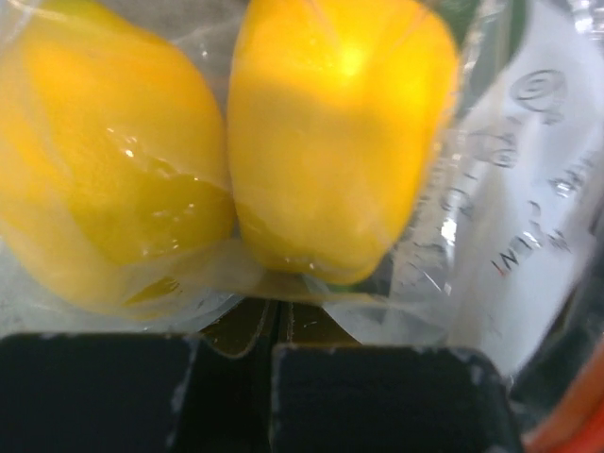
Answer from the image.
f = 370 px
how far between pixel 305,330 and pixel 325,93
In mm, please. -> around 60 mm
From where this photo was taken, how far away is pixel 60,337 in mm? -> around 34 mm
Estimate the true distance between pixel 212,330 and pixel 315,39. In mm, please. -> around 77 mm
